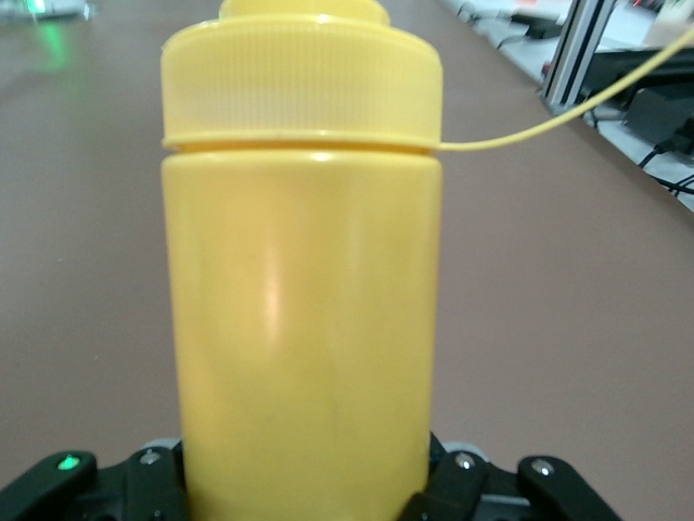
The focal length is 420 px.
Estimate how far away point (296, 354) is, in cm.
7.7
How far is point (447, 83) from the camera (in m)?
0.69
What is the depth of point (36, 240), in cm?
35.9
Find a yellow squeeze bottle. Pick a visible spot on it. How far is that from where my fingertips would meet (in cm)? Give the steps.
Where the fingertips would meet: pixel (322, 415), depth ≈ 16.4 cm
Yellow squeeze bottle: pixel (301, 103), depth ≈ 7.1 cm
Ahead = object depth - fingertip depth = 7.1 - 16.4 = -9.3 cm
Right of the fingertips ≈ 0.3 cm
Down from the fingertips ≈ -8.7 cm
Distance = √(ahead² + right² + down²) = √((-9.3)² + 0.3² + (-8.7)²) = 12.7 cm
